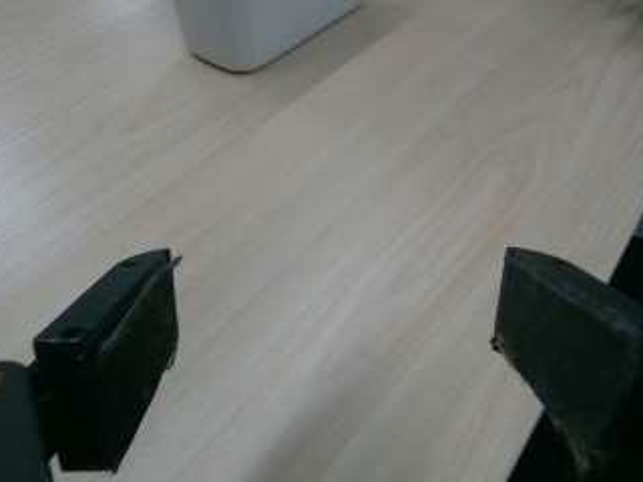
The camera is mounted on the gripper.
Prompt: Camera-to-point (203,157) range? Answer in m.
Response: 0.228m

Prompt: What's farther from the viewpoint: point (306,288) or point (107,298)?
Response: point (306,288)

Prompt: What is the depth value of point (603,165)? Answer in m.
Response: 0.229m

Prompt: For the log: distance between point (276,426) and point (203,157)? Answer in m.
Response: 0.143m

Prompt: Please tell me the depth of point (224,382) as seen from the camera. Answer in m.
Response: 0.153m

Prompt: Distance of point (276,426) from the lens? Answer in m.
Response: 0.145m

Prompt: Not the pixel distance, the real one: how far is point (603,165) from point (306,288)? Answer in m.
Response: 0.170m

